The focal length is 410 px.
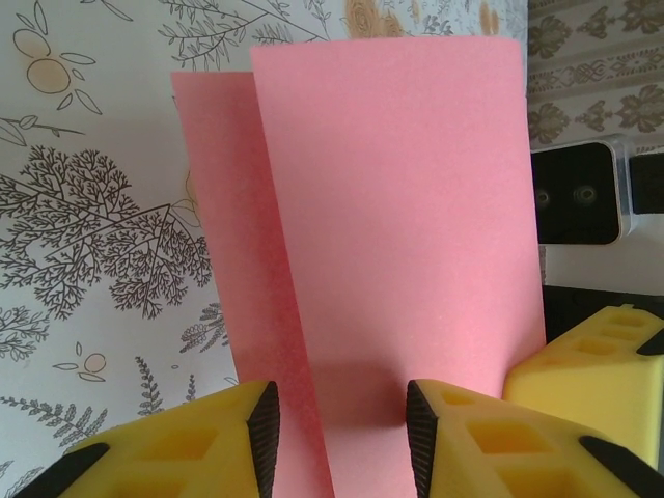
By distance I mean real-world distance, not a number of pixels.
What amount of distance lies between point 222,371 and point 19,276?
9.6 cm

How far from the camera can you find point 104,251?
0.496 ft

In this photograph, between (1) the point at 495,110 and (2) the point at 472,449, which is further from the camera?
(1) the point at 495,110

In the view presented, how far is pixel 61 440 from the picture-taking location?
14.2cm

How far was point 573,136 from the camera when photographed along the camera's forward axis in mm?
640

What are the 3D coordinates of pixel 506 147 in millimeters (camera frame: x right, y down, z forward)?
(45, -27, 105)

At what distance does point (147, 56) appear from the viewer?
16.2cm

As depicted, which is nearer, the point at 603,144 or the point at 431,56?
the point at 431,56

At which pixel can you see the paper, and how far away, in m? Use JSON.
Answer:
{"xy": [394, 208], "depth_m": 0.091}

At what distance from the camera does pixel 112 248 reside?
0.154 meters

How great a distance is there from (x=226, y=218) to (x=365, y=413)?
5.5 centimetres

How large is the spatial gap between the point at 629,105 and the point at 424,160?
681 millimetres

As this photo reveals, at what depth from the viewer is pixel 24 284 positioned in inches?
5.18

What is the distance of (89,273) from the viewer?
0.484 ft

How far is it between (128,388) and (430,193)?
141 mm

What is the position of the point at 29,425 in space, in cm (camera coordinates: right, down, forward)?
(-10.3, 5.9, 13.4)

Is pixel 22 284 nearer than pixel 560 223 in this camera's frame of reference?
Yes

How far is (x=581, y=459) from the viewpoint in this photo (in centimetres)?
5.7
